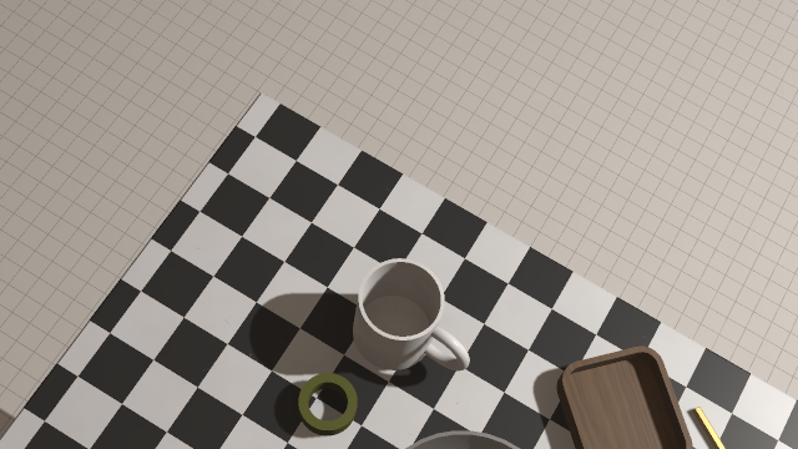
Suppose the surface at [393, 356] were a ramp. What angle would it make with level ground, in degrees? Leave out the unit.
90
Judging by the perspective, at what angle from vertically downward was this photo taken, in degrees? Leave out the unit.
24
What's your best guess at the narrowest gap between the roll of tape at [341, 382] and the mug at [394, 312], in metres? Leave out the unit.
0.028
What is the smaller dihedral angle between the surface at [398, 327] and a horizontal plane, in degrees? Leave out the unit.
0
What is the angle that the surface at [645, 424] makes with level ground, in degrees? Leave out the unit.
0
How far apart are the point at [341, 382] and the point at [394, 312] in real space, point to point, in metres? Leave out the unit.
0.081
